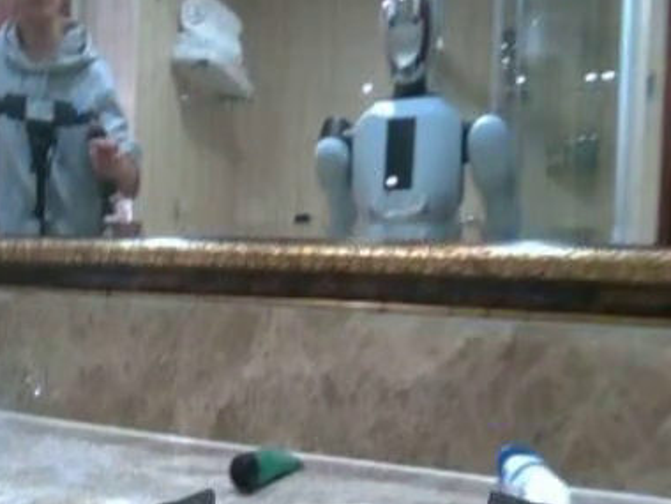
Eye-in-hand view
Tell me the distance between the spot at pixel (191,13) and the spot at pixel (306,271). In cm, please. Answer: 225.8 cm
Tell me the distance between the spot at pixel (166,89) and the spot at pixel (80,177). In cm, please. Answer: 89.7 cm
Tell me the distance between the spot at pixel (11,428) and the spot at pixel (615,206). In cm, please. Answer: 199.8 cm
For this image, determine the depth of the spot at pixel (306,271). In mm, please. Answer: 631 mm
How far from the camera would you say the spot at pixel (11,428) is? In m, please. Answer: 0.689 m
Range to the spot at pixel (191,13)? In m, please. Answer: 2.647 m
